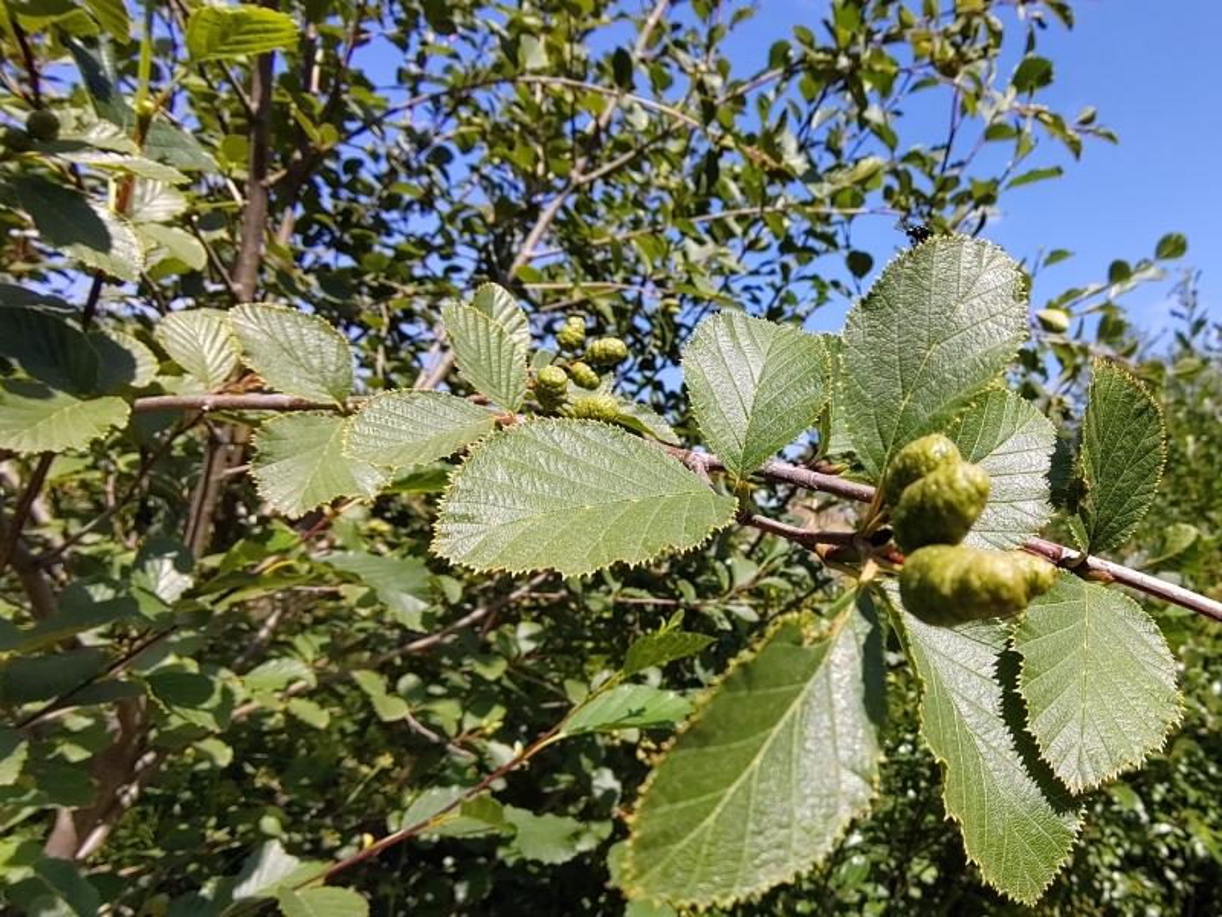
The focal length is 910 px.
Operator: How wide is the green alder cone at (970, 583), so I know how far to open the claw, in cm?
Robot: 0.7 centimetres.
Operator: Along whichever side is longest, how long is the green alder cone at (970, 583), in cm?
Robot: 1.6 centimetres.
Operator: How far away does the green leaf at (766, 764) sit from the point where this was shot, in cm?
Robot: 9.7 centimetres.
